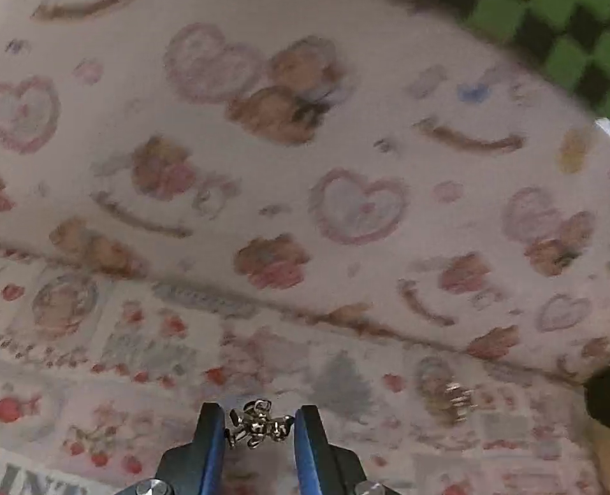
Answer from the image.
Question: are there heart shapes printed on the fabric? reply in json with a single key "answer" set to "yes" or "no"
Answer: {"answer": "yes"}

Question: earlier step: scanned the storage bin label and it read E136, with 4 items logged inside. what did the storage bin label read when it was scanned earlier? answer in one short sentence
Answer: the storage bin label read E136.

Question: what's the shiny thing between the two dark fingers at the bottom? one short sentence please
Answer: it's a small silver-coloured metal trinket with a knobbly shape.

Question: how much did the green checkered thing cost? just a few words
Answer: can't tell from the photo

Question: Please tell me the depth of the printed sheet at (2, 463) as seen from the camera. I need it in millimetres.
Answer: 78 millimeters

